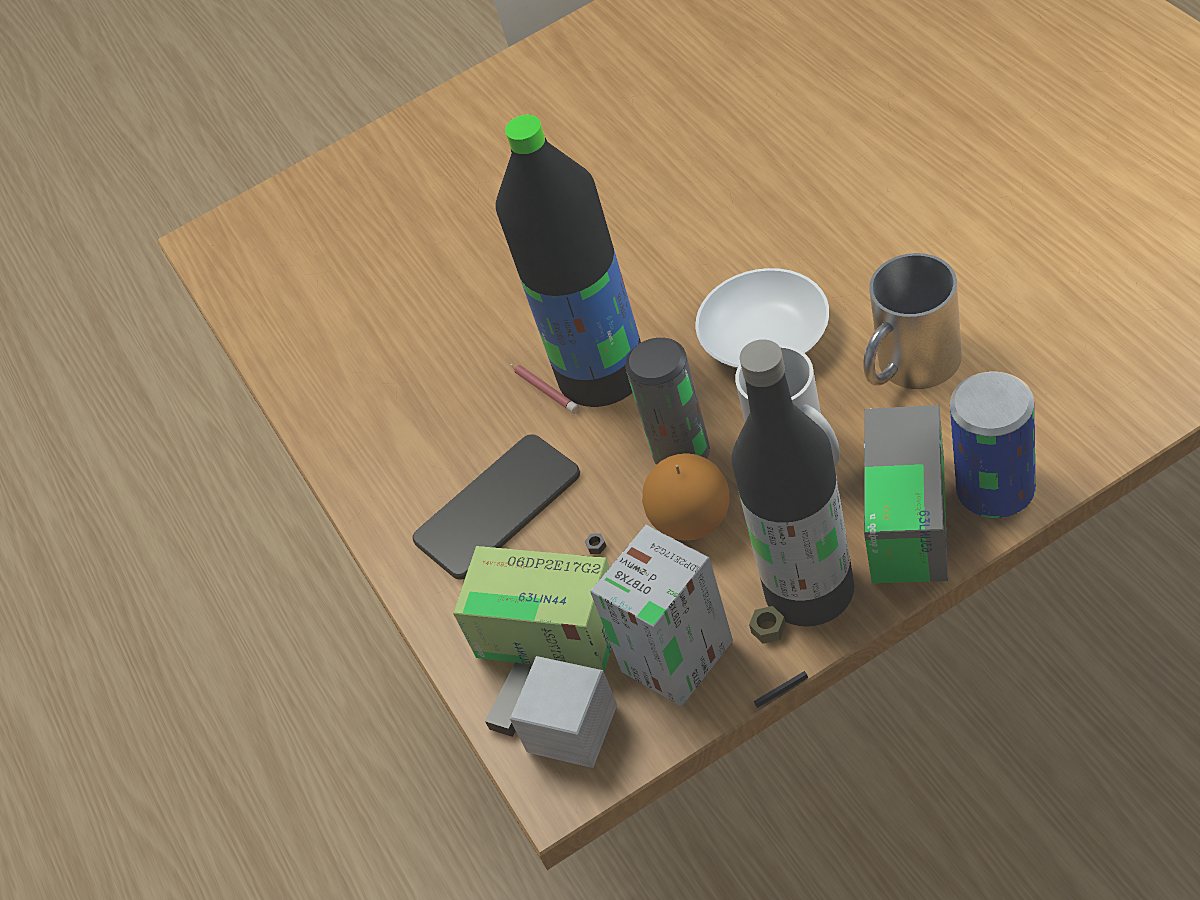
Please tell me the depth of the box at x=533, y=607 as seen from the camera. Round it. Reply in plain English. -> It's 1.4 m away.
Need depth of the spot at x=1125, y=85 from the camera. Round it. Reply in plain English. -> The depth is 1.7 m.
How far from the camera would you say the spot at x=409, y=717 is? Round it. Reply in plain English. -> The spot at x=409, y=717 sits about 2.5 m away.
